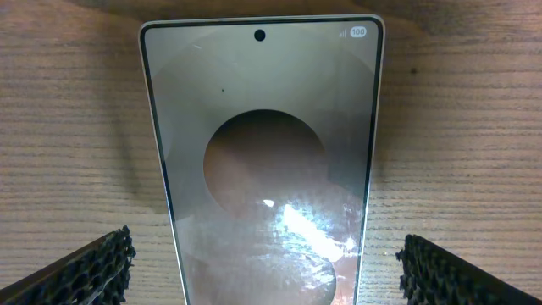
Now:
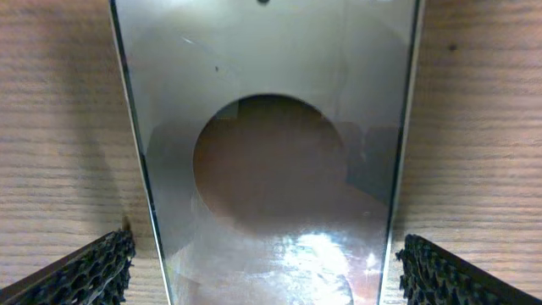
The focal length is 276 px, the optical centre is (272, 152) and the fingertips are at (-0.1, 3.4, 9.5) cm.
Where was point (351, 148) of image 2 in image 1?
[331, 154]
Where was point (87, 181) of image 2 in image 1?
[115, 179]
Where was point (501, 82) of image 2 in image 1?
[455, 98]
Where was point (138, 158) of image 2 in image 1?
[159, 162]
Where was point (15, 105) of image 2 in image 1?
[59, 117]
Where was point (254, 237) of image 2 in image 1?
[253, 225]
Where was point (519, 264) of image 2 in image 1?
[478, 250]
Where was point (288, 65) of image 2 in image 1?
[280, 87]
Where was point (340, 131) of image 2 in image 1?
[322, 140]
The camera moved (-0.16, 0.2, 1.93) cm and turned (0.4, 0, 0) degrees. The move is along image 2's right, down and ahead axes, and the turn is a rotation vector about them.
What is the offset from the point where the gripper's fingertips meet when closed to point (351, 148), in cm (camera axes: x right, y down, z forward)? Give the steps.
Same point in image 1: (331, 154)
Lens distortion: small
With the camera's turn undone = (331, 154) rotated by (-0.4, 0, 0) degrees = (331, 156)
Parallax in x = 331 − 351 = -20 px
Pixels from centre = 331 − 272 = 59 px
Depth = (focal length × move right − pixels from centre × move ahead) / parallax = (276 × (-0.16) − 59 × 1.93) / (-20) = (-44.16 − 113.87) / (-20) = -158.03 / (-20) = 7.9 cm
Right of the camera = (x − centre x) × depth / focal length = (351 − 272) × 7.9 / 276 = 2.3 cm
Down from the camera = (y − centre y) × depth / focal length = (148 − 152) × 7.9 / 276 = -0.1 cm
From the fingertips = (right, down, depth) − fingertips = (2.3, -0.1, 7.9) − (-0.1, 3.4, 9.5) = (2.4, -3.5, -1.6) cm
Between the fingers? no
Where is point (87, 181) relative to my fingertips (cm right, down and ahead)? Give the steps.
Same point in image 1: (115, 179)
Lens distortion: small
With the camera's turn undone = (115, 179) rotated by (-0.4, 0, 0) degrees = (115, 181)
Parallax in x = 115 − 87 = 28 px
Pixels from centre = 115 − 272 = -157 px
Depth = (focal length × move right − pixels from centre × move ahead) / parallax = (276 × (-0.16) − (-157) × 1.93) / 28 = (-44.16 − (-303.01)) / 28 = 258.85 / 28 = 9.2 cm
Right of the camera = (x − centre x) × depth / focal length = (87 − 272) × 9.2 / 276 = -6.2 cm
Down from the camera = (y − centre y) × depth / focal length = (181 − 152) × 9.2 / 276 = 1.0 cm
From the fingertips = (right, down, depth) − fingertips = (-6.2, 1.0, 9.2) − (-0.1, 3.4, 9.5) = (-6.1, -2.4, -0.3) cm
Between the fingers? no
